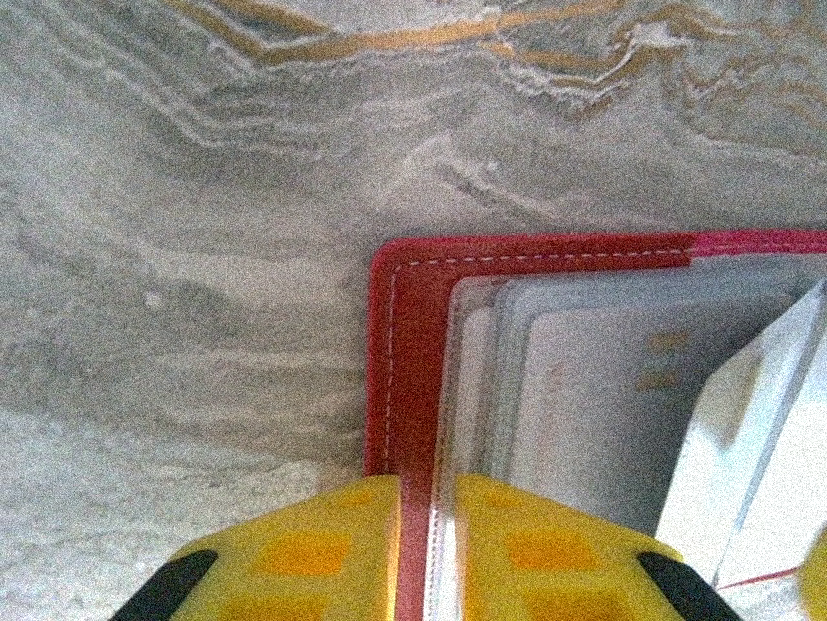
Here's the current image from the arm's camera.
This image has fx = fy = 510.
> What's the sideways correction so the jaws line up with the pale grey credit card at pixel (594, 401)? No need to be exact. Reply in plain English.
Roughly 30 millimeters right for the pale grey credit card at pixel (594, 401).
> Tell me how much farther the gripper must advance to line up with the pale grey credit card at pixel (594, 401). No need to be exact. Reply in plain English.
About 7 millimeters, forward only.
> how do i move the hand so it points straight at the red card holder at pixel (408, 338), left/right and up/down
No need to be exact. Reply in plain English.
I'd say 3 millimeters left and 32 millimeters up.
